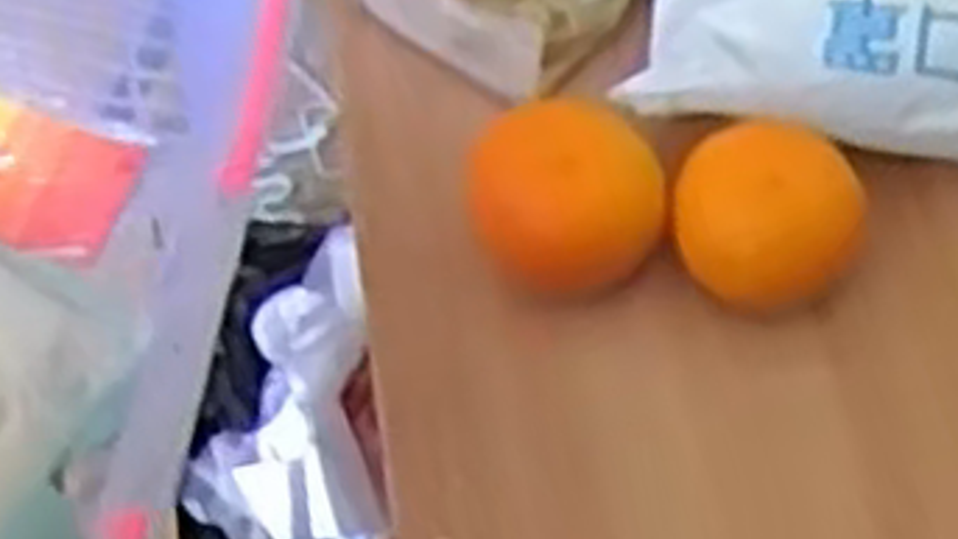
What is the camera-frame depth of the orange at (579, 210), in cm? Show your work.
Opposite edges: (464, 197), (670, 197)
Physical size across the view ≈ 7.6 cm
Size in pixels = 670 - 464 = 206 px
Focal length ≈ 1920 px
Depth = focal length × physical size / size in pixels = 1920 × 7.6 / 206 = 70.8 cm
